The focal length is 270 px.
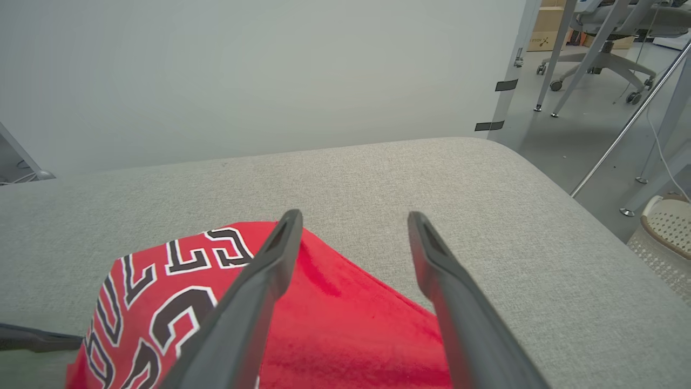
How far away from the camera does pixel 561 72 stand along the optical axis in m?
1.734

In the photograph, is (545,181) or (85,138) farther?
(85,138)

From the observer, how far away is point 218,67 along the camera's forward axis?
523mm

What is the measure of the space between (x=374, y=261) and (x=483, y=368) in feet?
0.616

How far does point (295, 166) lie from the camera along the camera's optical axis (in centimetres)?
39.1

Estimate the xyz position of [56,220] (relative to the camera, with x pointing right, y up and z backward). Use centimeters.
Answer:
(-35.7, -3.2, -30.9)

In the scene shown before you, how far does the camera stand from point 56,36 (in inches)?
18.60

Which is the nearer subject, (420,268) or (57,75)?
(420,268)

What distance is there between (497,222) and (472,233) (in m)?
0.036

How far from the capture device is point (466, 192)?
0.322 meters

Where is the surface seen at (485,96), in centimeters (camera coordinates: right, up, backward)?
(31.1, 21.7, -58.2)

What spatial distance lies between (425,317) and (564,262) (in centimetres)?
15.2

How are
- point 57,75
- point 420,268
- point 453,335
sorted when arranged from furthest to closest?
point 57,75
point 420,268
point 453,335

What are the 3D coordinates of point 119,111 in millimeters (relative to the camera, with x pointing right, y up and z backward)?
(-507, 185, -574)

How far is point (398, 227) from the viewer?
0.274 metres

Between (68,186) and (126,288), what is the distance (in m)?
0.357

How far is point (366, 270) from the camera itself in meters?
0.234

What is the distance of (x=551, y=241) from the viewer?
0.260 m

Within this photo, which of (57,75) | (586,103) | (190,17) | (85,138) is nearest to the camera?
(190,17)

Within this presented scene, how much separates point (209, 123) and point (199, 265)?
1.705 ft

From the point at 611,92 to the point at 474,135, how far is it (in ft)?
5.774

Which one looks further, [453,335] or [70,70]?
[70,70]

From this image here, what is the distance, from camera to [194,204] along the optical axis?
0.319 m
